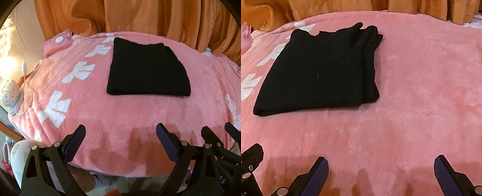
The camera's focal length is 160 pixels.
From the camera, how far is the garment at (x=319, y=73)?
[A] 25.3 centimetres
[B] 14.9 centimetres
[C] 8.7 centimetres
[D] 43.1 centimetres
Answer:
[A]
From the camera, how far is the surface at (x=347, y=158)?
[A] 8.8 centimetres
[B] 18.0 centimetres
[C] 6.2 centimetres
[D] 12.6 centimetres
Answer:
[B]
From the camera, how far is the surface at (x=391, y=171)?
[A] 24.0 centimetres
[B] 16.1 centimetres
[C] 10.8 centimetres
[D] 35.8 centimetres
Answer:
[B]
